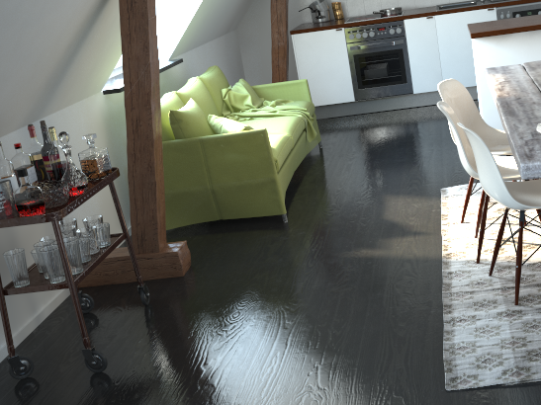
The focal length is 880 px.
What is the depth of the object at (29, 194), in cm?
362.9
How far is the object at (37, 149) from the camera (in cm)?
413.7
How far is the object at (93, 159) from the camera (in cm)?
419.1
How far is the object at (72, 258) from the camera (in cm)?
382.5
